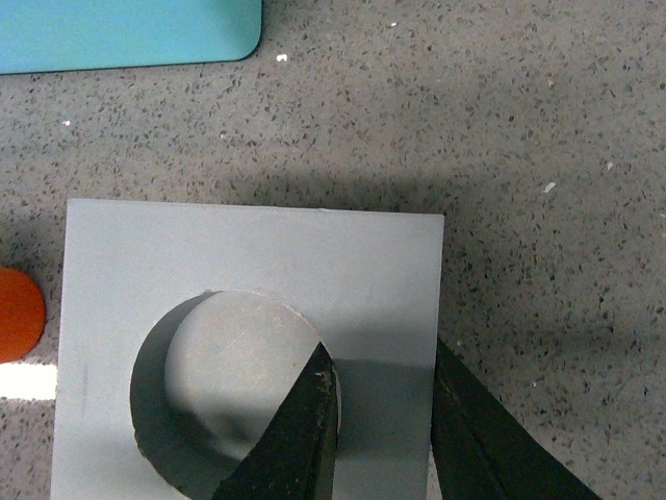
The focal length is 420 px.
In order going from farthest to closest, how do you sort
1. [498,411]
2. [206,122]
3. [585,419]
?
1. [206,122]
2. [585,419]
3. [498,411]

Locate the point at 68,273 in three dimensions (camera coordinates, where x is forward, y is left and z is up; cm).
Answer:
(9.7, 6.3, -0.4)

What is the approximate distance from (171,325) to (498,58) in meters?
0.162

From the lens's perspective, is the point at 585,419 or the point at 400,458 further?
the point at 585,419

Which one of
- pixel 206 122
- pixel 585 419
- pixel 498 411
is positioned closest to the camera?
pixel 498 411

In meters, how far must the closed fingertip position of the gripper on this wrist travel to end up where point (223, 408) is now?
0.039

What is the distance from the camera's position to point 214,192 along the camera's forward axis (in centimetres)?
18.2

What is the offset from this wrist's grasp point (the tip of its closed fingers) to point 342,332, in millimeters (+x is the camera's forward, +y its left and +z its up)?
(-12, 6, 6)

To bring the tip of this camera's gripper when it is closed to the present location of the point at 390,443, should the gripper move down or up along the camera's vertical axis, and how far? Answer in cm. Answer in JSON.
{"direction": "down", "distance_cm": 1.7}

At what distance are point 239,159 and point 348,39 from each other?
0.231 ft

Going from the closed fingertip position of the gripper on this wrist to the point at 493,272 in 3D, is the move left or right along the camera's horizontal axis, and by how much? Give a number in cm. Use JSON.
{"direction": "right", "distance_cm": 5.6}

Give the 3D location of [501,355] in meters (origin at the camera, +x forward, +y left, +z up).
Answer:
(0.163, -0.066, -0.040)

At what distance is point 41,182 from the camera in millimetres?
194

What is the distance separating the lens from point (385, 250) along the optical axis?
3.46 inches

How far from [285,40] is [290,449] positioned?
0.172 metres

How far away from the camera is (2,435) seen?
0.189m

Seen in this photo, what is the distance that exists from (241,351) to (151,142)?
0.129 metres

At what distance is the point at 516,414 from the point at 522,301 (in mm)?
44

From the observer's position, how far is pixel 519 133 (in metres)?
0.167

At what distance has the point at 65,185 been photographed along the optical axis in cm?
19.2

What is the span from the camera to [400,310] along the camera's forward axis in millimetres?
87

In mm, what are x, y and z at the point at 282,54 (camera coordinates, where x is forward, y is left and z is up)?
(182, 23, 88)

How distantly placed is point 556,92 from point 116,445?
19.2 centimetres

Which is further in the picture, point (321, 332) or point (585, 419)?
point (585, 419)

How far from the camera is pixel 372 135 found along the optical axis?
17.5 cm

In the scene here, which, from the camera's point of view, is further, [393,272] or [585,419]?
[585,419]

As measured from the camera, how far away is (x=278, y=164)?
0.588 ft
